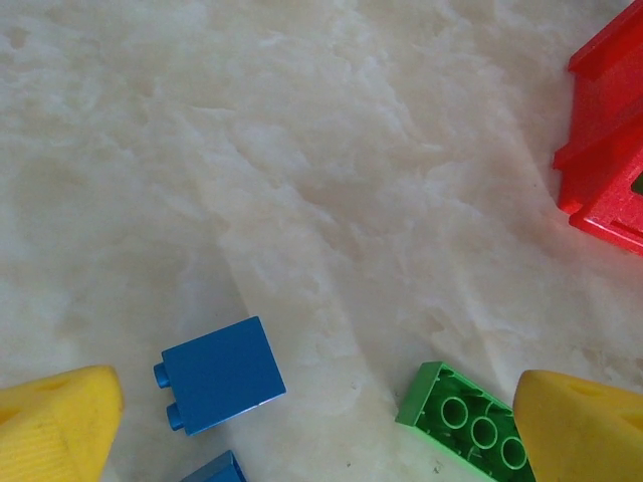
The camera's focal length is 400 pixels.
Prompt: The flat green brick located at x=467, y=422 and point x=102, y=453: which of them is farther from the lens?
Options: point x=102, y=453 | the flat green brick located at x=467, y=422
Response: the flat green brick located at x=467, y=422

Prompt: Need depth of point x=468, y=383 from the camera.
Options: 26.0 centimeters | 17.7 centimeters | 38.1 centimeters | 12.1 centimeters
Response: 17.7 centimeters

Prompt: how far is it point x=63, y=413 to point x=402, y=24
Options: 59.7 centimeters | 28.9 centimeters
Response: 28.9 centimeters

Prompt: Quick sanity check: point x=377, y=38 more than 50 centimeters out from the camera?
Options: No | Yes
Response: No

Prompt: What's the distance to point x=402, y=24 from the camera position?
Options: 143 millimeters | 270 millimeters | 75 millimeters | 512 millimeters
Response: 270 millimeters

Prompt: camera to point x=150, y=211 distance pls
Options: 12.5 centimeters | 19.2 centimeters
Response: 19.2 centimeters

